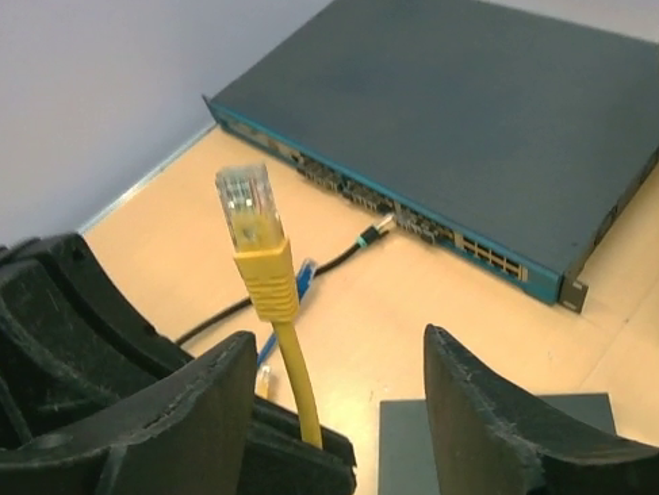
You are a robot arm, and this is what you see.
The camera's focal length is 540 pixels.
How do the spot at x=474, y=330 and the small flat black box at x=412, y=479 compare, which is closer to the camera?
small flat black box at x=412, y=479
Estimate the camera's range to the spot at x=306, y=353. (Unit: meters) Roughly is fine.
0.45
Is it the spot at x=117, y=54 or the spot at x=543, y=56 that's farther from the camera?
spot at x=117, y=54
What's the length of the vector from the spot at x=558, y=139 to the small flat black box at x=412, y=479 (meters)? Roughly is fine.
0.31
which one is more distant the spot at x=172, y=225 or the spot at x=558, y=139
spot at x=172, y=225
